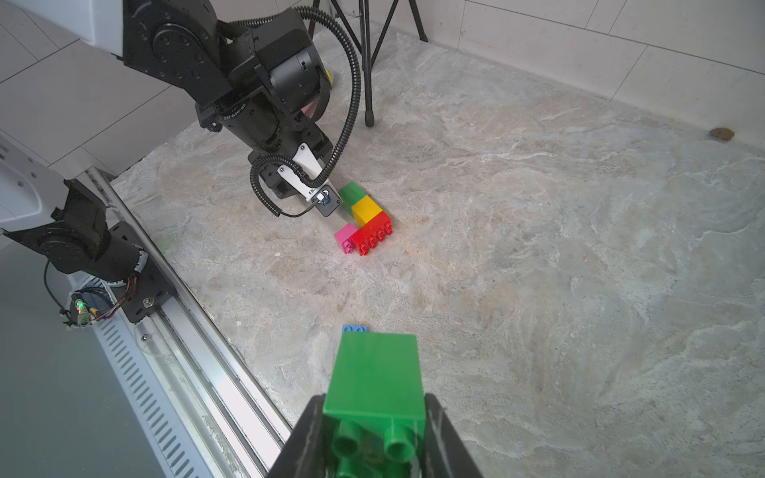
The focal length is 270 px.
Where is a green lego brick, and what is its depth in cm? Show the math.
Location: (375, 397)
Endpoints: (324, 405), (424, 405)
Size in the image = 424 - 324 = 100 px
True size: about 3.0 cm
Depth = focal length * true size / size in the image = 270 * 3.0 / 100 = 8.1 cm
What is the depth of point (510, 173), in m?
0.443
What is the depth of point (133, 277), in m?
0.416
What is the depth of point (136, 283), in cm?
41.1
